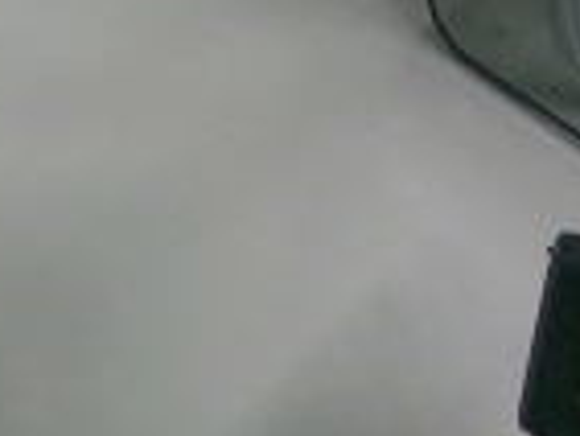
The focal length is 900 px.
**Can you tell if pixel <22, 396> is closer to the camera than pixel <545, 92>?**
Yes.

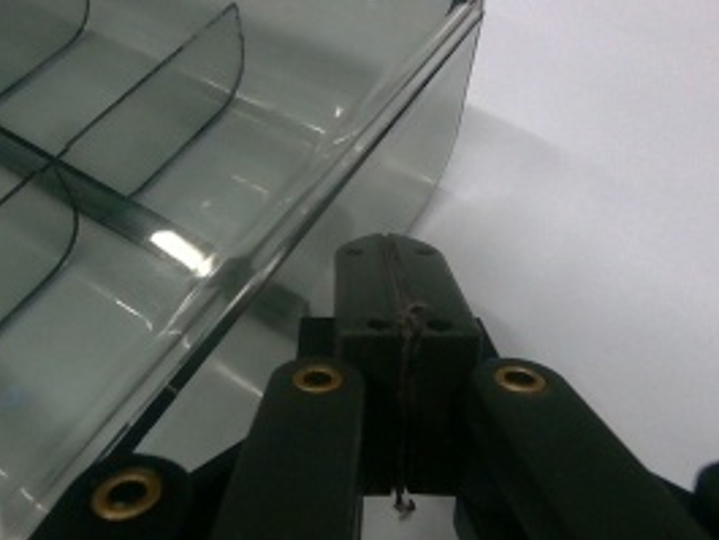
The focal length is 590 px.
**Can you tell if pixel <514, 392> is closer to the camera than pixel <177, 31>?**
Yes.

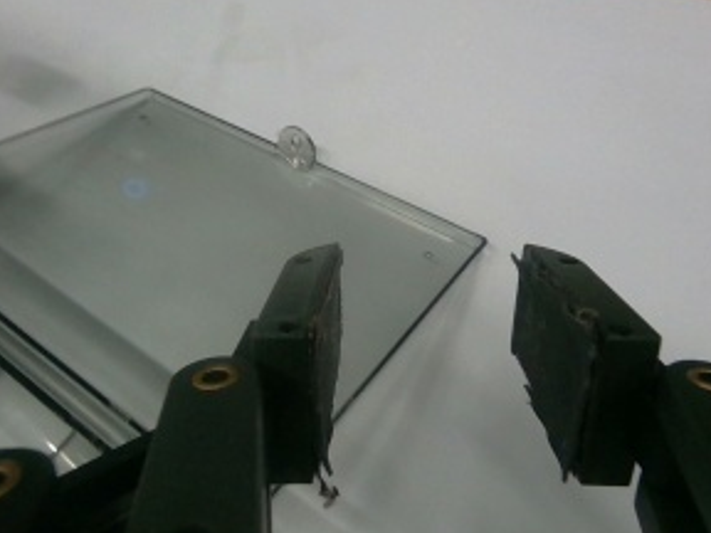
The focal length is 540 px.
**Can you tell if pixel <522, 201> is closer to the camera than pixel <415, 376>?**
No.

